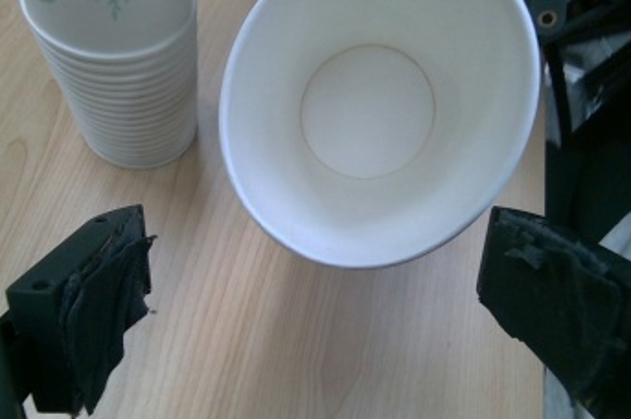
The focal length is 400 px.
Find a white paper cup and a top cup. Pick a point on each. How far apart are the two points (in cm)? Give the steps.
White paper cup: pixel (378, 100), depth ≈ 14.0 cm
Top cup: pixel (113, 32), depth ≈ 15.2 cm
Gap in the image plane ≈ 10.2 cm
Depth gap = 15.2 - 14.0 = 1.2 cm
Distance = √(gap in the image plane² + depth gap²) = √(10.2² + 1.2²) = 10.3 cm
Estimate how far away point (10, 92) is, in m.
0.25
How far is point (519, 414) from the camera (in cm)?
23.2
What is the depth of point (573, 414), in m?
0.25
